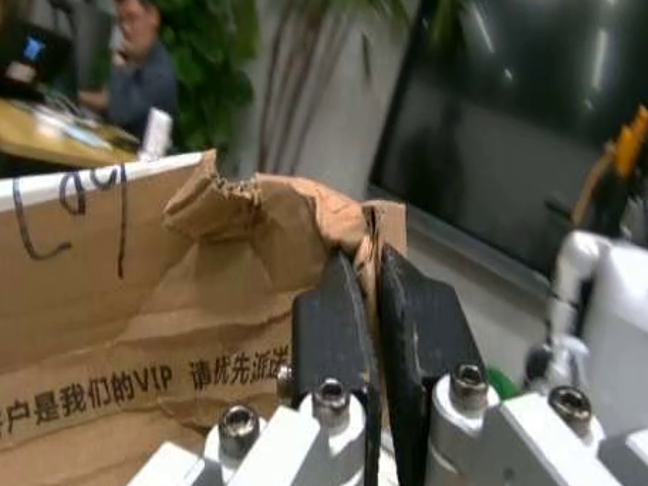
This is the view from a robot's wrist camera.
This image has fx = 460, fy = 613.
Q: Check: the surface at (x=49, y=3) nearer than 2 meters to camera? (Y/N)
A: N
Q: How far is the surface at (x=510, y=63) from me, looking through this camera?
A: It's roughly 2.25 meters from the lens.
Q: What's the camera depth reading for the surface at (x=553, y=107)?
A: Its depth is about 2.17 meters.
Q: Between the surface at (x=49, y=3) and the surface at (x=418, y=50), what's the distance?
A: That's roughly 2.68 meters.
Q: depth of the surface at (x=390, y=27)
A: Looks like 2.62 meters.
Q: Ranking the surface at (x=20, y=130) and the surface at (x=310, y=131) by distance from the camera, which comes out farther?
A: That would be the surface at (x=310, y=131).
